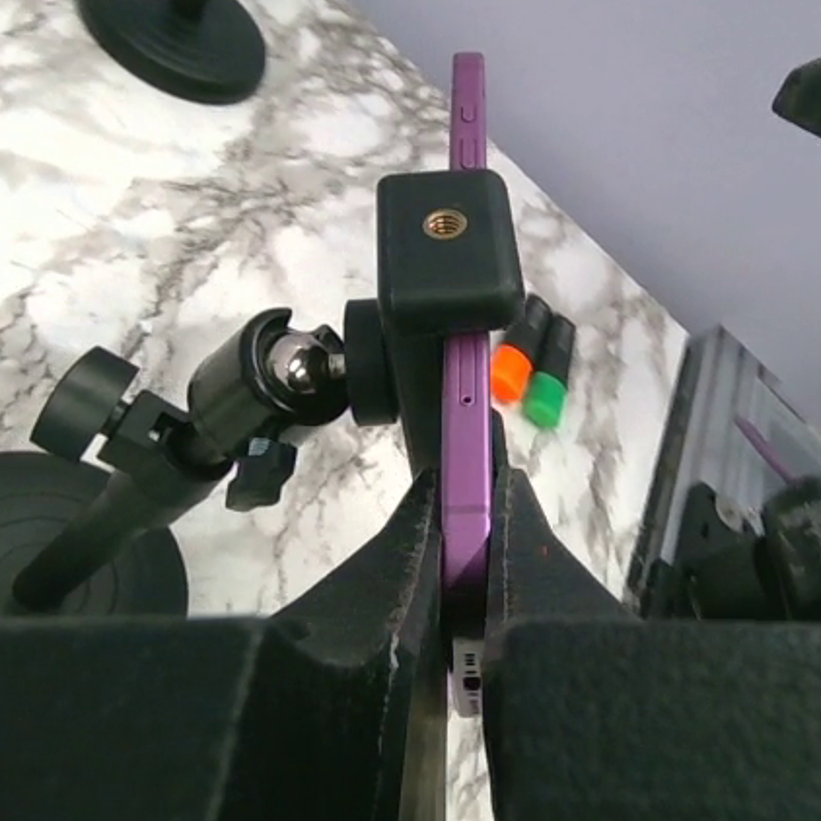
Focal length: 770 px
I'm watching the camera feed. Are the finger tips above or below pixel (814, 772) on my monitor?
In the camera image, the finger tips are above pixel (814, 772).

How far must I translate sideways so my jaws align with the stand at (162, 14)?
Maybe 20.3 cm left.

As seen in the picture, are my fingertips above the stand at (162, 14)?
No.

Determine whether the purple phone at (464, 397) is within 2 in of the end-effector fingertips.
Yes

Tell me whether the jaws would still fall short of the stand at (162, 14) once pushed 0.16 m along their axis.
Yes

